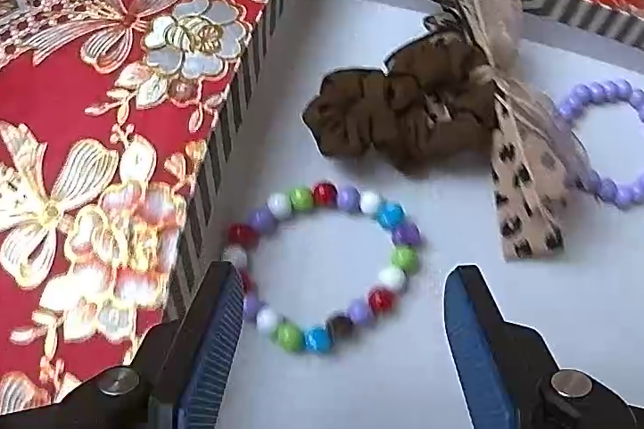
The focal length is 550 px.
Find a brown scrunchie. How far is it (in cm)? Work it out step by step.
Location: (419, 111)
Opposite edges: (310, 130), (491, 84)
Size in the image = √((491 - 310)² + (130 - 84)²) = 187 px
Actual size ≈ 7.6 cm
Depth = focal length · actual size / size in the image = 550 · 7.6 / 187 = 22.4 cm
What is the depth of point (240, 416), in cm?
17.5
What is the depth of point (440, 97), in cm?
22.8
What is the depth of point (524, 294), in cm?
20.7
